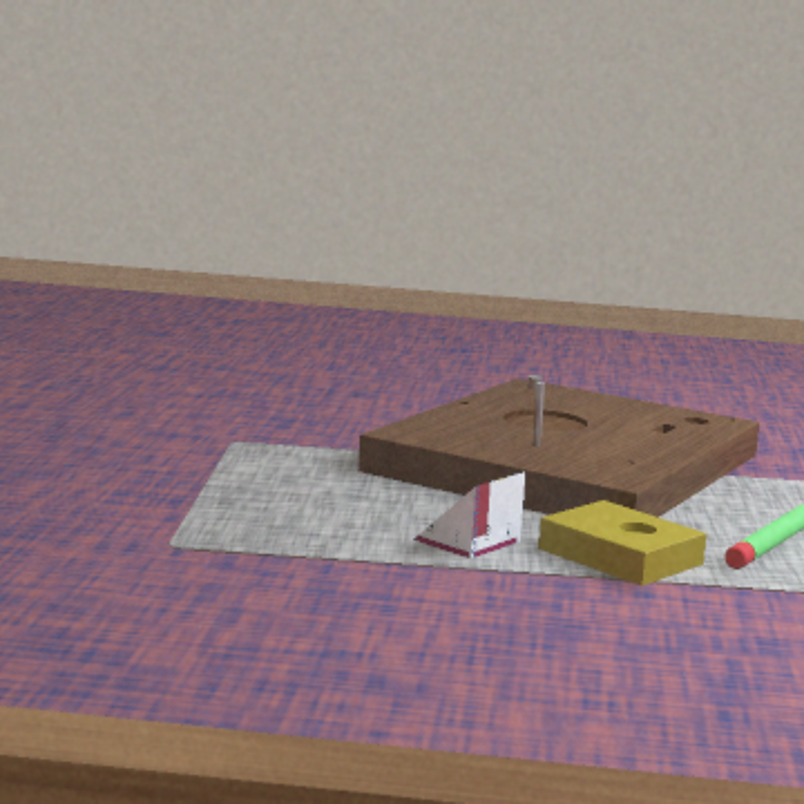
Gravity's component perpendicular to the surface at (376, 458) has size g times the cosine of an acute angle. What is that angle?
90°
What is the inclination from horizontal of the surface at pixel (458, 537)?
90°
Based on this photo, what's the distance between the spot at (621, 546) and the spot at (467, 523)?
7.9 cm
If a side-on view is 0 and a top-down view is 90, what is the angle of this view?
14°
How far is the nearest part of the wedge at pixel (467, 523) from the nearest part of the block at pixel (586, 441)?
4.6 cm
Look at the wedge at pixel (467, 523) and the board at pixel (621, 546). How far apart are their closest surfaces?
1.3 cm
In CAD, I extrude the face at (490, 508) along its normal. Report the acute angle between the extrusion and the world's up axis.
90°
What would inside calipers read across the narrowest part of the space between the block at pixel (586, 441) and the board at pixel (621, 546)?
0.6 cm
